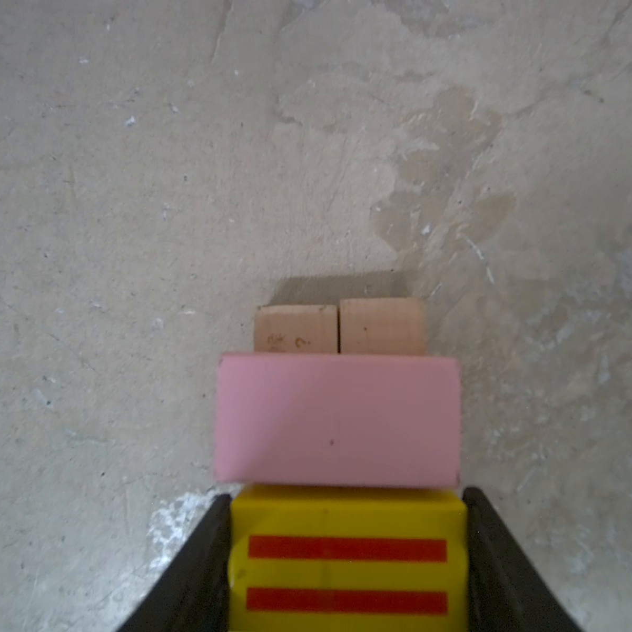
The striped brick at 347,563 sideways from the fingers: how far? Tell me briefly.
Looks like 0.3 cm to the right.
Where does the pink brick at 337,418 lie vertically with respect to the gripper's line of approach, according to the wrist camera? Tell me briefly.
A correction of 2.7 cm up.
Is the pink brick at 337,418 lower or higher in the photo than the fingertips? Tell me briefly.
The pink brick at 337,418 is higher in the photo.
